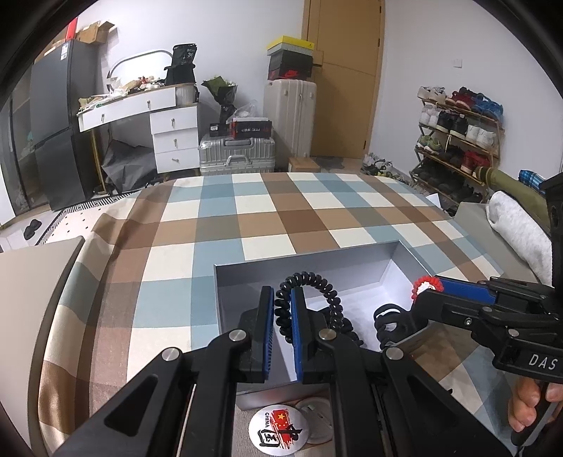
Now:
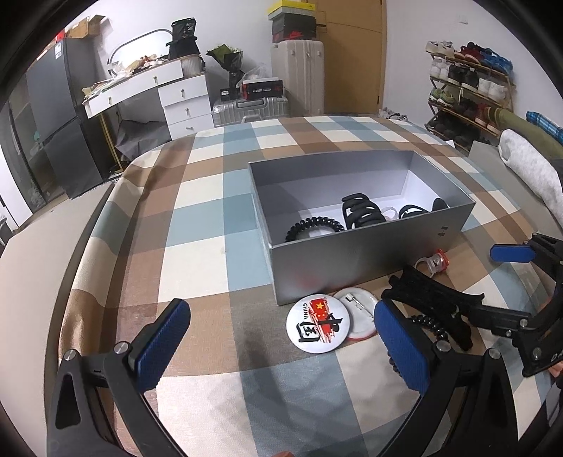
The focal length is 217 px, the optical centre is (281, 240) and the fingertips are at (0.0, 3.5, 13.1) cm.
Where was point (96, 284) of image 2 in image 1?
[67, 357]
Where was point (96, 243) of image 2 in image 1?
[65, 313]
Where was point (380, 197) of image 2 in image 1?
[358, 287]
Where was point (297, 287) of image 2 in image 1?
[260, 397]
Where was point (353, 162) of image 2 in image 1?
[332, 260]
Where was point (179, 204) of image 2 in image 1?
[148, 276]
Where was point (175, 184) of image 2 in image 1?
[146, 248]
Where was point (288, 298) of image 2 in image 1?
[251, 406]
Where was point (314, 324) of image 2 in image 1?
[274, 432]
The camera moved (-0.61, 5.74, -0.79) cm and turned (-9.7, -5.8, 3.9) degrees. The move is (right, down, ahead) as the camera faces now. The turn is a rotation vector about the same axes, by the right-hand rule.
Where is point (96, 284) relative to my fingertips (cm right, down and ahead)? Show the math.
Match in image 1: (67, 357)
Lens distortion: too large to triangulate
Depth by eye ≈ 14.1 cm
Right of the camera ≈ -16.8 cm
Down from the camera ≈ 4.0 cm
Offset = (right, down, depth) - fingertips = (-16.8, 4.0, 14.1) - (0.0, 3.5, 13.1) = (-16.8, 0.5, 1.0) cm
If I closed now, would that point be between the fingertips? no
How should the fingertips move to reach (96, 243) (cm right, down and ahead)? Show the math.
Match in image 1: (65, 313)
Lens distortion: too large to triangulate
Depth by eye ≈ 15.7 cm
Right of the camera ≈ -18.3 cm
Down from the camera ≈ 0.3 cm
Offset = (right, down, depth) - fingertips = (-18.3, 0.3, 15.7) - (0.0, 3.5, 13.1) = (-18.3, -3.2, 2.6) cm
If I closed now, would that point be between the fingertips? no
